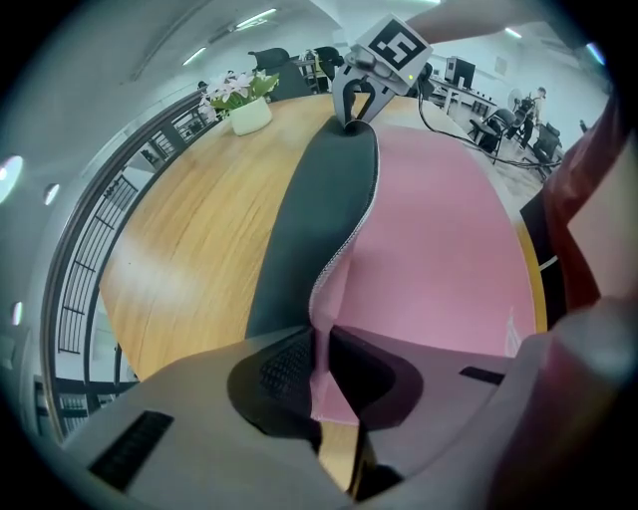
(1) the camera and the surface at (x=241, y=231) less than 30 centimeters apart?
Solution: yep
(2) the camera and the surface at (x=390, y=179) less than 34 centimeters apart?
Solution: yep
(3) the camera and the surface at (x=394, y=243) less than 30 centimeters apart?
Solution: yep
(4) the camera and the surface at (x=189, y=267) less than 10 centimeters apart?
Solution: nope
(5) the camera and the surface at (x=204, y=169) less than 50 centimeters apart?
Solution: yep
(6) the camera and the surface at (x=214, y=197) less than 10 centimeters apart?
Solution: nope
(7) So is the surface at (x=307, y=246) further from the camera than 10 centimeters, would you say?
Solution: yep
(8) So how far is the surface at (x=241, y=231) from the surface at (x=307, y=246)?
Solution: 9.6 centimeters
